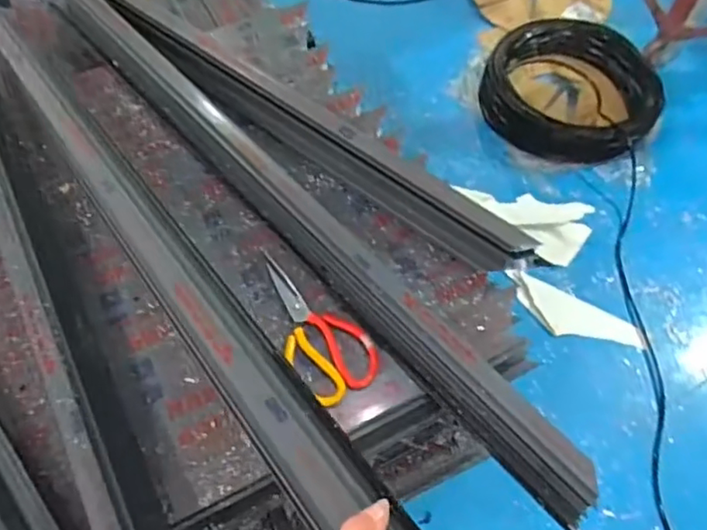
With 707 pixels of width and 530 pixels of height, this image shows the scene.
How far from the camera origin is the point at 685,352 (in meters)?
1.352

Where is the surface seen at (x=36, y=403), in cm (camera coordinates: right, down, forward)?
(-36.7, 16.0, 69.6)

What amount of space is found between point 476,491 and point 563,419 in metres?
0.269

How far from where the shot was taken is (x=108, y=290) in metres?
0.765

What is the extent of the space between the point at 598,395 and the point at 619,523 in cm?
25.4

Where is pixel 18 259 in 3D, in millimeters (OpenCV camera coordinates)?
(-393, -6, 704)

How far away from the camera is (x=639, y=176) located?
5.185 ft

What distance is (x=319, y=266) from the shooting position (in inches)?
30.58

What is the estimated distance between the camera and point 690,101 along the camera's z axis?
66.93 inches

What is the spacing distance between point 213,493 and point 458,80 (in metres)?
1.438

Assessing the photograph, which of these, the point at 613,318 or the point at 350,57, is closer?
the point at 613,318

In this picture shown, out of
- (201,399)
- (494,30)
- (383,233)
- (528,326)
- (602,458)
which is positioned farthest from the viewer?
(494,30)

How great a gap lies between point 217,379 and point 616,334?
3.491 feet

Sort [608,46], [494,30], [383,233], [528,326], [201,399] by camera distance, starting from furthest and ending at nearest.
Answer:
[494,30] > [608,46] > [528,326] > [383,233] > [201,399]

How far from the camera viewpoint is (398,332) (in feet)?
2.290

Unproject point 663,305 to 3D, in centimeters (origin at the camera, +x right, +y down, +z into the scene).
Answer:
(72.6, 9.5, 141.1)

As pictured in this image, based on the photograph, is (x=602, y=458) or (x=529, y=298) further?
(x=529, y=298)

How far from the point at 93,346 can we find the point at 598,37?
61.60 inches

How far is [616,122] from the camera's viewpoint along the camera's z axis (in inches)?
63.56

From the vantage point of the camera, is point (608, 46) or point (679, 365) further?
point (608, 46)

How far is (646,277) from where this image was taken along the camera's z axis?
4.760ft

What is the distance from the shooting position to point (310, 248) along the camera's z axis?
0.784 meters

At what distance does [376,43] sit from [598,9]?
2.363 feet
